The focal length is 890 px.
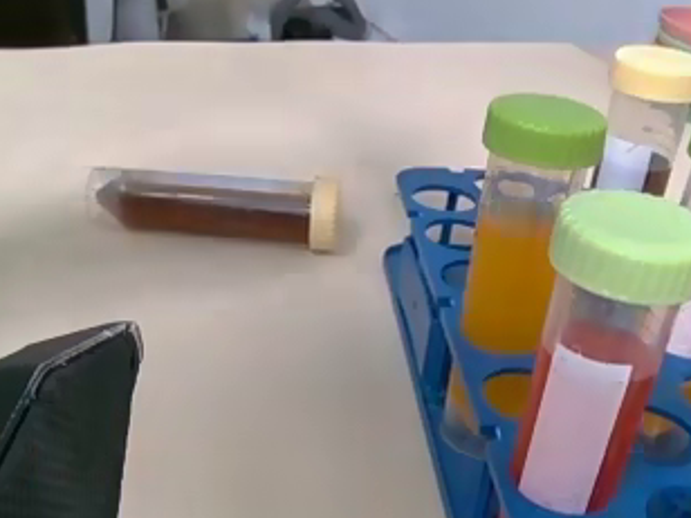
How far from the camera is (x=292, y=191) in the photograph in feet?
1.32

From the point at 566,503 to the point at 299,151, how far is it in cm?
34.0

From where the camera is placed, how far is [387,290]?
0.38 m

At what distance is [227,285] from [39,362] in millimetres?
295

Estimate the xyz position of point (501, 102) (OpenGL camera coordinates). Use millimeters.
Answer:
(43, 42, -247)

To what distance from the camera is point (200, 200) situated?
1.296ft

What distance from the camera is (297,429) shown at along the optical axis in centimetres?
29.0

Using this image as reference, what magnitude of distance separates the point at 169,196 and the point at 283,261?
0.06 meters

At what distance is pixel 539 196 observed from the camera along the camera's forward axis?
0.24 metres

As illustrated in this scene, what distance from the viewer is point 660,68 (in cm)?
30.4

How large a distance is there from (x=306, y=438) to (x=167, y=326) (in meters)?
0.09

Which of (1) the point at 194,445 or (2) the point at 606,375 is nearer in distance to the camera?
(2) the point at 606,375

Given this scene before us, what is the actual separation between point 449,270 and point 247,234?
0.409ft

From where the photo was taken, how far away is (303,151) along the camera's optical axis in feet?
1.68

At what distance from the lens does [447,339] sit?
27.3cm

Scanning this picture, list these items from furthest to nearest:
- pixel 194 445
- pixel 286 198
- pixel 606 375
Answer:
pixel 286 198, pixel 194 445, pixel 606 375

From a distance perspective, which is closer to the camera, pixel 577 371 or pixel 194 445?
pixel 577 371

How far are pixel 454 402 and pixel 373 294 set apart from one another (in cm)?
11.0

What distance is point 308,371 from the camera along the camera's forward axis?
1.054 feet

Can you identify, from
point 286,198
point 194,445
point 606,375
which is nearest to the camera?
point 606,375

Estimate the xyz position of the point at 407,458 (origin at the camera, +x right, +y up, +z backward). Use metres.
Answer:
(0.020, -0.064, -0.282)

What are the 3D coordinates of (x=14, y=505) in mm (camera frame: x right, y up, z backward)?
(-26, -19, -67)
